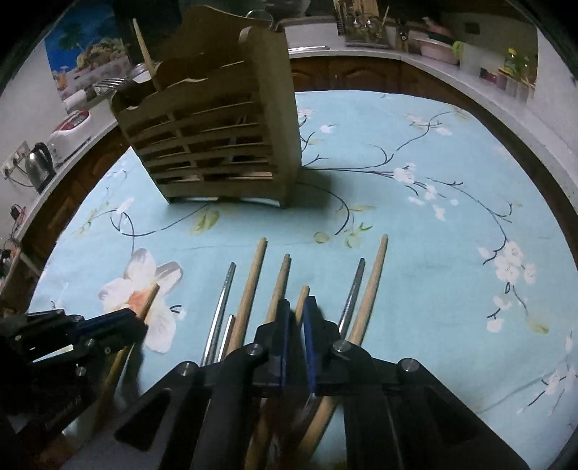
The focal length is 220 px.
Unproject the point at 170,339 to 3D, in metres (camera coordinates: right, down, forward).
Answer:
(-0.082, 0.061, 0.124)

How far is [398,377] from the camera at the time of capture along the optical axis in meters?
0.063

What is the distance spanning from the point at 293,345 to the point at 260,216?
104 millimetres

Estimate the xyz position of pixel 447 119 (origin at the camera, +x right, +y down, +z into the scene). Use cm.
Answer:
(26.1, -21.8, 26.1)

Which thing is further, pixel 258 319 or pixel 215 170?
pixel 215 170

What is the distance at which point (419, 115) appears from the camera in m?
0.267

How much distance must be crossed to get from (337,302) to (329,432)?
0.076 meters

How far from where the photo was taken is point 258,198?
189 mm

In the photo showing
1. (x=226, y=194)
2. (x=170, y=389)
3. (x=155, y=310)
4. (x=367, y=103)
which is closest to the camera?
(x=170, y=389)

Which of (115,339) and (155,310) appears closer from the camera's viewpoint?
(115,339)

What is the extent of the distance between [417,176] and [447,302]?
0.125 m

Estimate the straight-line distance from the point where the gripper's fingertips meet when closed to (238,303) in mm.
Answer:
36

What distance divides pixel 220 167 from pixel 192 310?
0.358ft

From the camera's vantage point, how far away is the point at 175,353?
0.387 ft

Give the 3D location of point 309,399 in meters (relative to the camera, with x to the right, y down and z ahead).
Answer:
(0.008, 0.078, 0.095)

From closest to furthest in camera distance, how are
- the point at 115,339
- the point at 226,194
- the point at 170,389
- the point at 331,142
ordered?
the point at 170,389
the point at 115,339
the point at 226,194
the point at 331,142

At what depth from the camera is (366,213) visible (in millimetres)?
162

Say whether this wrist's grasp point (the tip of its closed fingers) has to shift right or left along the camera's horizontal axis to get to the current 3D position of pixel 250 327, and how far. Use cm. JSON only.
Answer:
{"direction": "left", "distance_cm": 2.6}

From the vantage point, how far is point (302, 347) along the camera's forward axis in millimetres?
112

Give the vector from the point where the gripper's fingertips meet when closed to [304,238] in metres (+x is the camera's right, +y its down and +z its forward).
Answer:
(0.006, -0.043, 0.028)

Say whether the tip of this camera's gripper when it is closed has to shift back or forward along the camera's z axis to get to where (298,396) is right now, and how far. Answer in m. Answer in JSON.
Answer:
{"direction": "back", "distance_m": 0.032}

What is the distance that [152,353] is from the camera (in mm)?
119

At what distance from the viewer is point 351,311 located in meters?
0.120

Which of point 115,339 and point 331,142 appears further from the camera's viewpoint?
point 331,142

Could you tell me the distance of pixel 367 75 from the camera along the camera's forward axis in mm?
800

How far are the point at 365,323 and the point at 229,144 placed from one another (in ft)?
0.481

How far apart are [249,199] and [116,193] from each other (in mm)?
260
